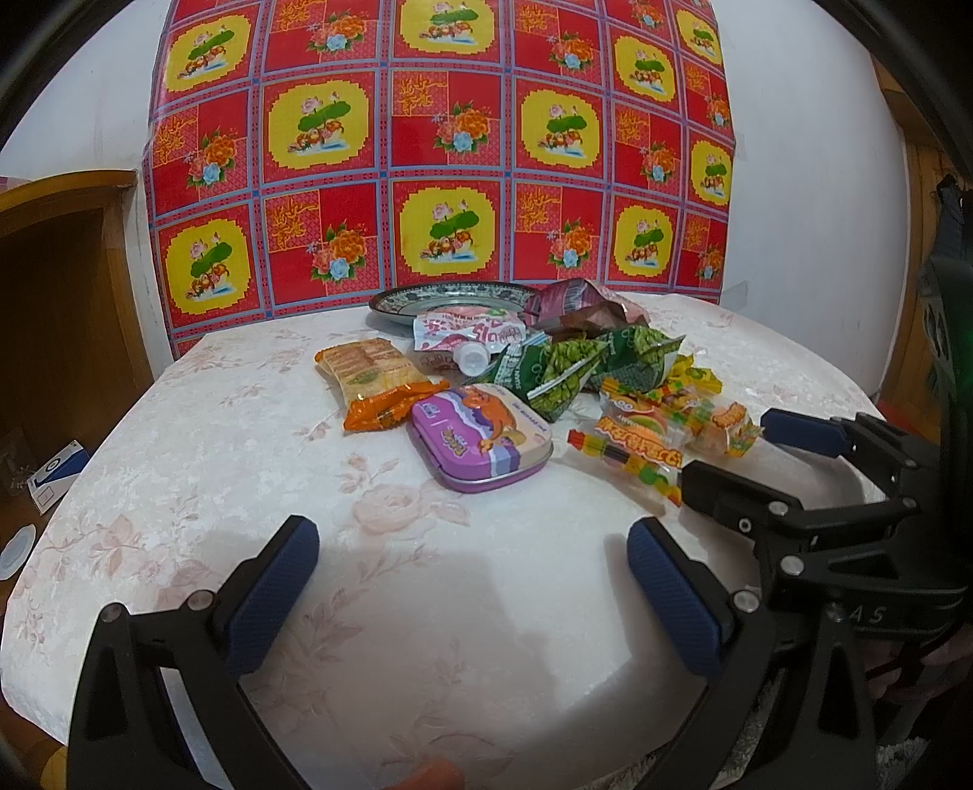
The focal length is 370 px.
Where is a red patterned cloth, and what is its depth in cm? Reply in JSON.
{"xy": [335, 152], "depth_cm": 31.4}
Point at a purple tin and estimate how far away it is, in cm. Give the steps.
Position in the image: (481, 437)
Opposite edges: (427, 454), (539, 415)
Span in pixels = sqrt((539 - 427)^2 + (454 - 415)^2) = 119 px
Actual span: about 4.9 cm
Distance = focal length * actual span / span in pixels = 370 * 4.9 / 119 = 15.2 cm
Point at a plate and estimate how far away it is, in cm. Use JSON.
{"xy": [508, 297], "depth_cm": 39.2}
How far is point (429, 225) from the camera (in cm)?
38.9
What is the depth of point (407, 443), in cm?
16.4
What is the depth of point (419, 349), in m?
0.217
